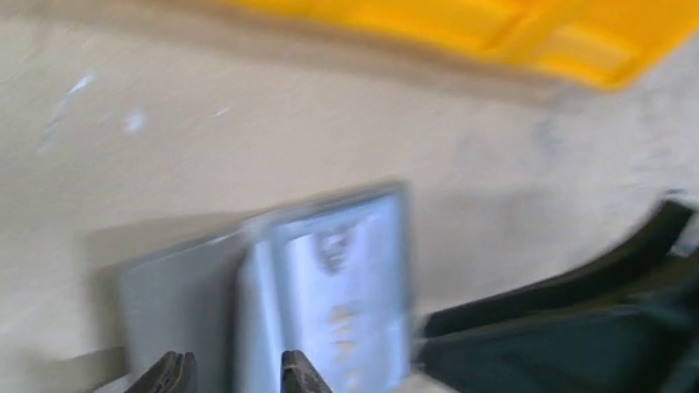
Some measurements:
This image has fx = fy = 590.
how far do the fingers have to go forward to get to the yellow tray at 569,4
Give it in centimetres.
16.4 centimetres.
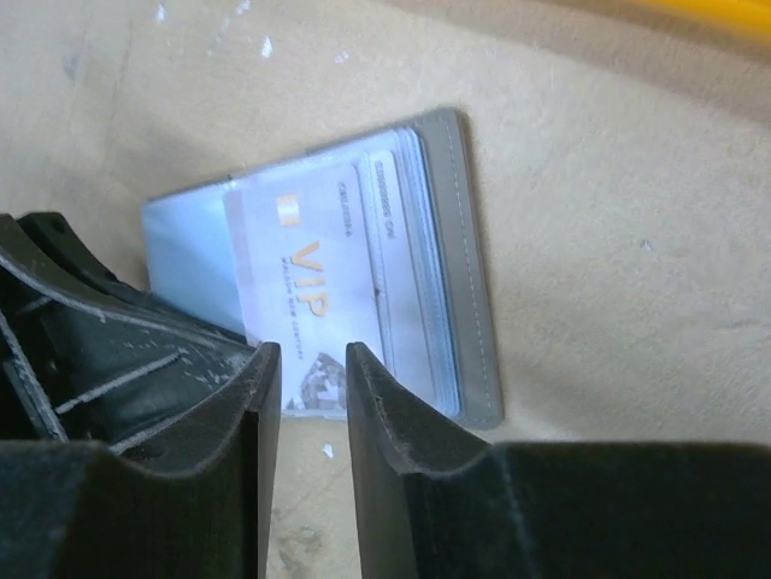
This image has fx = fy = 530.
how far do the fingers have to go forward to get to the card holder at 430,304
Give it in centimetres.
2.1 centimetres.
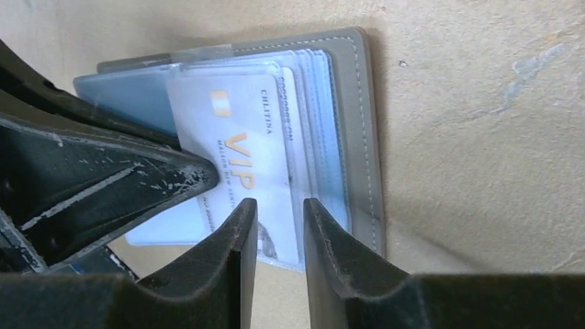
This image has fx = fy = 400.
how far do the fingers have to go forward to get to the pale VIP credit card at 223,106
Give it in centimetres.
4.2 centimetres.
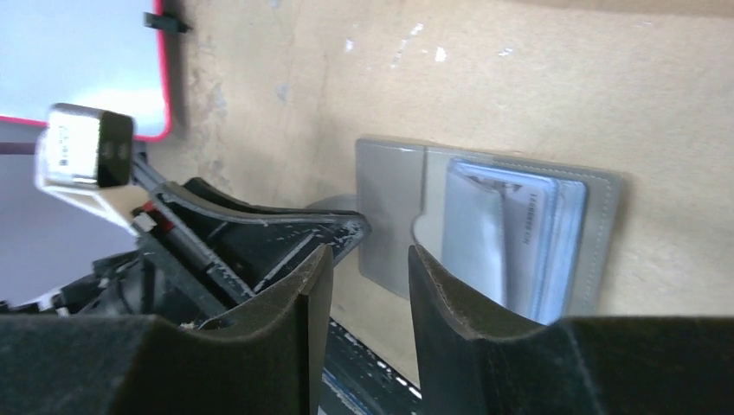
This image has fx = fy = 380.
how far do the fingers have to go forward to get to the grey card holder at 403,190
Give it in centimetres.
8.3 centimetres.
